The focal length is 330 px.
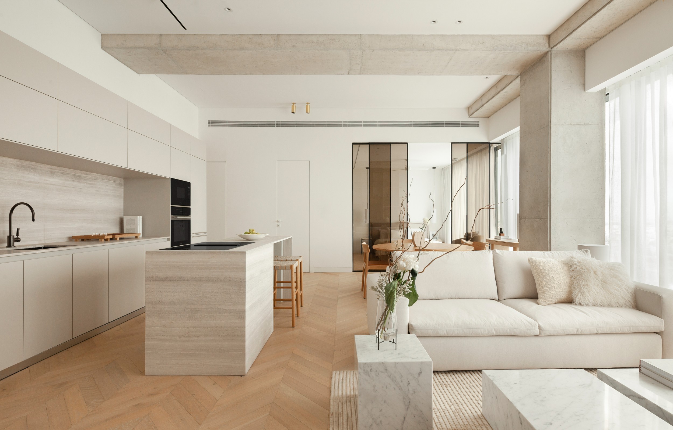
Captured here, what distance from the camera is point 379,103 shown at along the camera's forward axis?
6137mm

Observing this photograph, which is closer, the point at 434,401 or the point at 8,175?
the point at 434,401

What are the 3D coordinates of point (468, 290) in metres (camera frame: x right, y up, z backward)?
(1.16, -0.67, -2.87)

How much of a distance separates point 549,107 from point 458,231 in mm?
3808

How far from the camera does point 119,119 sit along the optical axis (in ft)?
11.5

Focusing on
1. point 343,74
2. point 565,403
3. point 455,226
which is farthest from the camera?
point 455,226

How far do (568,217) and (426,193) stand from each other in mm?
7969

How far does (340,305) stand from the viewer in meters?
4.18

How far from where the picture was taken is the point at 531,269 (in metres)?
2.89

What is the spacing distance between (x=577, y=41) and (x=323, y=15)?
2.72 m

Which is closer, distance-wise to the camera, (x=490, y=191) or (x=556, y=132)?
(x=556, y=132)

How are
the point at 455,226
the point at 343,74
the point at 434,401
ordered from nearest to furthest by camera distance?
the point at 434,401
the point at 343,74
the point at 455,226

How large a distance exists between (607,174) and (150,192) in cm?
562

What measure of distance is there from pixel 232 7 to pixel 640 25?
382 cm

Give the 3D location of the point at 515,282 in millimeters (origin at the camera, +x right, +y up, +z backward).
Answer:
(1584, -601, -2908)

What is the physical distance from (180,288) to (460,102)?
5.76 metres

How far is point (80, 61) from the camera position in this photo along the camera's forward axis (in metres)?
3.34

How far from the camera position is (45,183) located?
315cm

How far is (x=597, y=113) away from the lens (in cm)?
369

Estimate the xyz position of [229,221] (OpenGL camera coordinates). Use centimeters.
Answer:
(-213, -14, -650)

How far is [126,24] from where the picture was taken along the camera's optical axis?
345 centimetres

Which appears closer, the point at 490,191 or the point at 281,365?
the point at 281,365

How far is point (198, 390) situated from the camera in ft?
7.04
